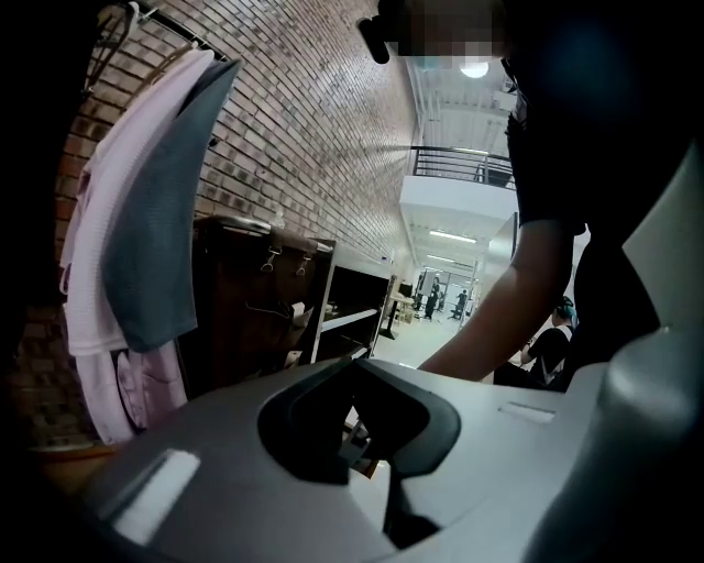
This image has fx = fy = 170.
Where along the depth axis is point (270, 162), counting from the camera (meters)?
Somewhere near 0.660 m.
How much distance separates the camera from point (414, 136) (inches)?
I'd estimate 116.6 in.
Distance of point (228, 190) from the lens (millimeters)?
Roughly 540 mm from the viewpoint.
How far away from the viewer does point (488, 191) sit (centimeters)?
Point (488, 191) sits about 223.3 cm away.
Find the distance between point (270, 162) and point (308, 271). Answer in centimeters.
approx 63.7 cm
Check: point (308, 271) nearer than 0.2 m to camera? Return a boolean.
false
